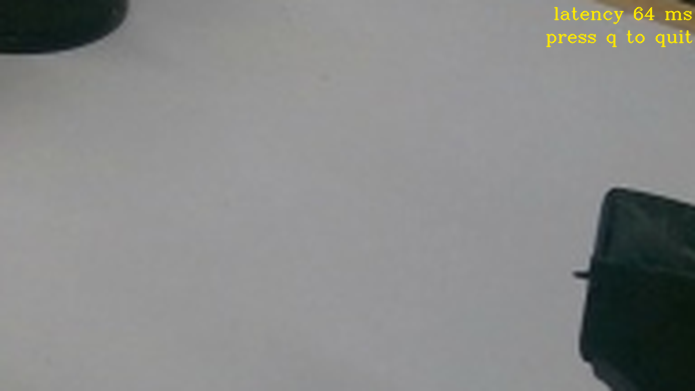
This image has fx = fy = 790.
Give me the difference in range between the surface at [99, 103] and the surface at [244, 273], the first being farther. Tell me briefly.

About 4.5 cm.

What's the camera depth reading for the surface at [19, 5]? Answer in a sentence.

It's about 24.8 cm away.

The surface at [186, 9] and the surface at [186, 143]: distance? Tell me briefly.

9.2 cm

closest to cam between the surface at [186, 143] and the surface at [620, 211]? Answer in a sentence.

The nearer one is the surface at [620, 211].

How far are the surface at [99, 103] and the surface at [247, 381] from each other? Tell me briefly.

Around 11.6 cm.

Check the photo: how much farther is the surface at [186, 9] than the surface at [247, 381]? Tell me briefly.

13.3 cm.

